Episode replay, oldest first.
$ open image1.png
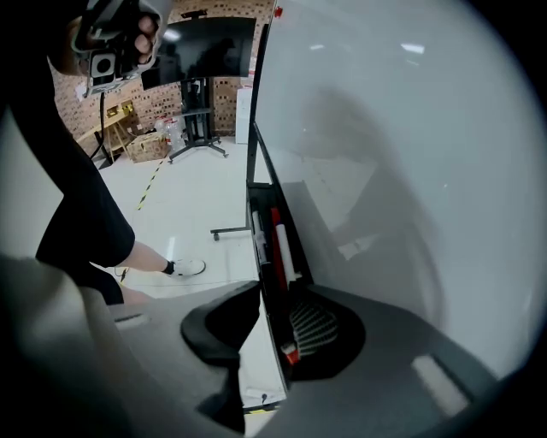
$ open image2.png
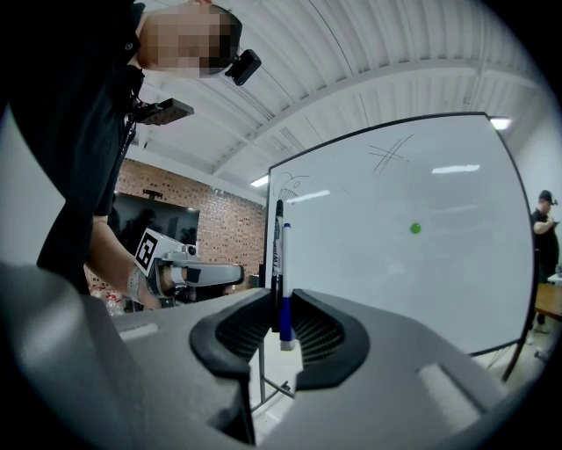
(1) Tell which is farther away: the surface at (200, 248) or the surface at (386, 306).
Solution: surface at (200, 248)
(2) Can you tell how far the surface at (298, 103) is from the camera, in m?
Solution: 1.25
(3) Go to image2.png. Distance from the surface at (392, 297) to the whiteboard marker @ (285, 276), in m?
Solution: 0.45
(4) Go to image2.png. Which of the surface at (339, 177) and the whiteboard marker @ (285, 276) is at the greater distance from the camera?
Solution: surface at (339, 177)
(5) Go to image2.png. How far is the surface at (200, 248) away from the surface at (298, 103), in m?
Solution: 2.76
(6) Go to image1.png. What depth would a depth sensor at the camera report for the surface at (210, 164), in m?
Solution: 1.50
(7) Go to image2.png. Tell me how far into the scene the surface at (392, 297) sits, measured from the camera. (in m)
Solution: 0.32
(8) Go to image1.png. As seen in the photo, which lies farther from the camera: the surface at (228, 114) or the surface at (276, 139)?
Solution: surface at (228, 114)
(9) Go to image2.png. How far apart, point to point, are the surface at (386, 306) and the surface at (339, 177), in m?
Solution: 0.50
